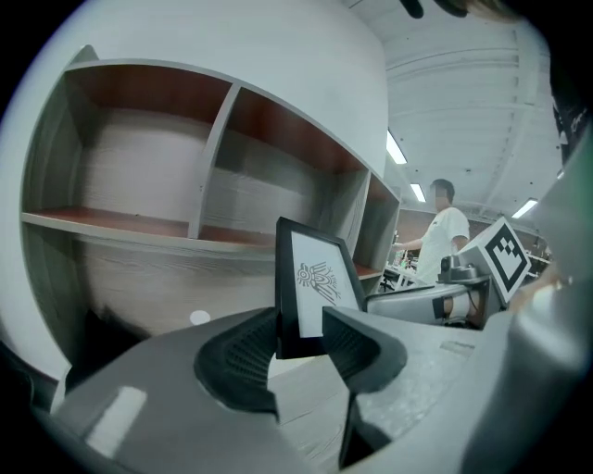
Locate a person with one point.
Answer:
(444, 236)

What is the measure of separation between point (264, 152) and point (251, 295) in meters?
0.35

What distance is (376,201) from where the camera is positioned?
49.9 centimetres

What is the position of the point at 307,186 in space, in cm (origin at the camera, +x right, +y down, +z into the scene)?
(2.4, -13.9, 35.8)

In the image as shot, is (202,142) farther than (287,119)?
Yes

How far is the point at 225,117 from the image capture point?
4.74 inches

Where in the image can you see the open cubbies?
(138, 156)

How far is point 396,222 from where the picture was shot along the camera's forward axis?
1.453ft

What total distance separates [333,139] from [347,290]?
24.4cm

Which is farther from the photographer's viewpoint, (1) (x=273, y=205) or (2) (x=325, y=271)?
(1) (x=273, y=205)

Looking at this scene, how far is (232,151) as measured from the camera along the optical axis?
24.0cm

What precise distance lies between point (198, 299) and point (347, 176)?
1.545 feet

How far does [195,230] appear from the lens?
0.447 ft

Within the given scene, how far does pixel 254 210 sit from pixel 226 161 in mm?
118

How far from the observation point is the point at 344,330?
2.76 inches

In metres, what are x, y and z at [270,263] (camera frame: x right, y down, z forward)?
(-0.071, 0.063, 0.344)

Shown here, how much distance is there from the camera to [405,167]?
2399 millimetres

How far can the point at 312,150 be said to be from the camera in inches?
10.64

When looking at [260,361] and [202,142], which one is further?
[202,142]
